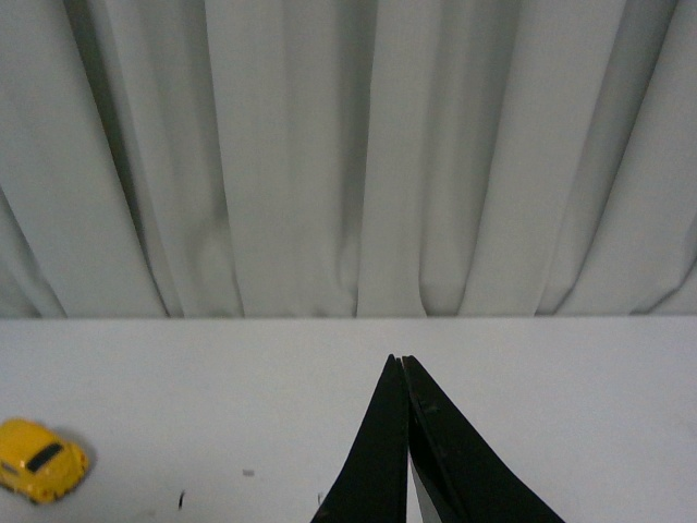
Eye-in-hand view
Prompt: What's the camera's distance to pixel 46,335?
Response: 0.528 m

Prompt: Now find how far pixel 46,53 is from pixel 306,95.
Response: 0.225 m

Prompt: the depth at pixel 667,95?
Response: 0.374 m

Prompt: From the camera, how far is pixel 391,239?
Response: 0.458 m

